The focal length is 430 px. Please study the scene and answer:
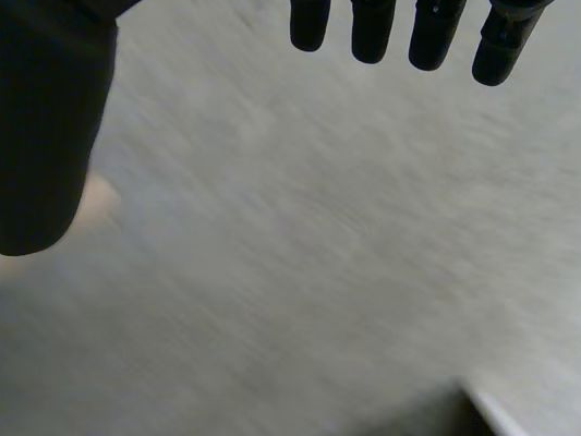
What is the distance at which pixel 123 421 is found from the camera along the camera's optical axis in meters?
0.842

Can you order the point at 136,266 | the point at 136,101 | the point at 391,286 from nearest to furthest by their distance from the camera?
the point at 136,101 < the point at 136,266 < the point at 391,286

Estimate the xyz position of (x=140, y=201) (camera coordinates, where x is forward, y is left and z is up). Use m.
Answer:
(0.637, 0.223, 0.025)

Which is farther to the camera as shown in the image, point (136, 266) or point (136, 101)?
point (136, 266)

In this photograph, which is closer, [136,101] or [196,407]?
[136,101]

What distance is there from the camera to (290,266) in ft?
2.477

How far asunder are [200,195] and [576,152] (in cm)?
67.4

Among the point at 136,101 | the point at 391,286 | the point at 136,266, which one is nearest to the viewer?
the point at 136,101

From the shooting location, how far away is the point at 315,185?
69.0 cm

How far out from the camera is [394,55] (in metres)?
0.615

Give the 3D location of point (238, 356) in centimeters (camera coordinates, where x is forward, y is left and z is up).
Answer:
(82.8, 10.1, -26.7)

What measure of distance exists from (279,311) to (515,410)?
0.809 meters

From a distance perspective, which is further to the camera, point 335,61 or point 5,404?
point 5,404

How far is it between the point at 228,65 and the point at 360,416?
0.842 meters

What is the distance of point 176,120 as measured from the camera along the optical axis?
59.2 cm

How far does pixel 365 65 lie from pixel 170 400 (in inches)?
27.96

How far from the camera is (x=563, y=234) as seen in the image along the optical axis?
87.1 cm

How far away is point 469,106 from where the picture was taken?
68.2cm

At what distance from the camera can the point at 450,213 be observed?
0.777 m

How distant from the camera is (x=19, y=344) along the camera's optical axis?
70.7 centimetres

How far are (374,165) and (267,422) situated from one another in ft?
2.020

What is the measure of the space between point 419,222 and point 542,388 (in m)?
0.727

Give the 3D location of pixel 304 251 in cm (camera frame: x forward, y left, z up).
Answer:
(74.6, -2.5, -5.7)
